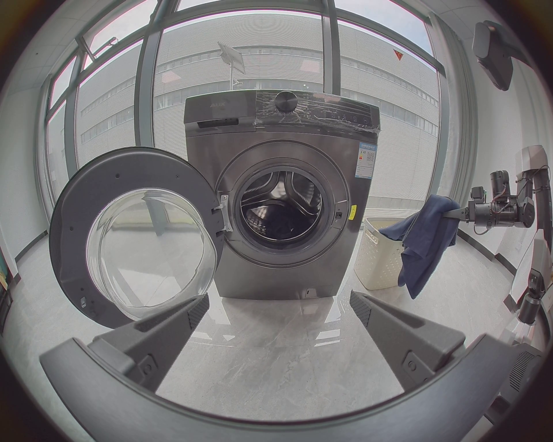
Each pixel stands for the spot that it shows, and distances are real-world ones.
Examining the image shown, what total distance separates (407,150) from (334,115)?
1.425 meters

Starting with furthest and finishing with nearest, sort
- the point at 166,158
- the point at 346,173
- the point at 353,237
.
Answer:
the point at 353,237
the point at 346,173
the point at 166,158

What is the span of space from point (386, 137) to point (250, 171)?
1.378 metres

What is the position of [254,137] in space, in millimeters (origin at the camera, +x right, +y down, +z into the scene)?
(-60, -226, 375)

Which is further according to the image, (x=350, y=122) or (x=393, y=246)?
(x=393, y=246)

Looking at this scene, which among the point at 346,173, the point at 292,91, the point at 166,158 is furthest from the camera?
the point at 346,173

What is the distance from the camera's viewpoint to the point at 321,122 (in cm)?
35.0

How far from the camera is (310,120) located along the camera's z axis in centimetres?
35.0

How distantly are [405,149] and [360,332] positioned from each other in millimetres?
1607

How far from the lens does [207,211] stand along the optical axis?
38.8 cm

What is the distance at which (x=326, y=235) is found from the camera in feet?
1.719

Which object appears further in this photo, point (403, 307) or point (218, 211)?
point (403, 307)

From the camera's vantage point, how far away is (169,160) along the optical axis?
0.870ft

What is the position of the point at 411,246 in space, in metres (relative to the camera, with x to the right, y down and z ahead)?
(0.355, 0.068, 0.308)

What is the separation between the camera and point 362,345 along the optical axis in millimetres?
450

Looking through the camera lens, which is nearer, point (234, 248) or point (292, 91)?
point (292, 91)

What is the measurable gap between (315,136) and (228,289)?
69.2 centimetres

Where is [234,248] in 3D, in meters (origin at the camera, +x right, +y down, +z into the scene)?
(-0.155, 0.105, 0.542)

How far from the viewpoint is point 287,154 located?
404mm

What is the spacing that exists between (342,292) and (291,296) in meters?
0.292

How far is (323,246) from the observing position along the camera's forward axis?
54.3cm

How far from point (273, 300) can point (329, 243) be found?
1.323 feet

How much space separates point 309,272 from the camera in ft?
1.954
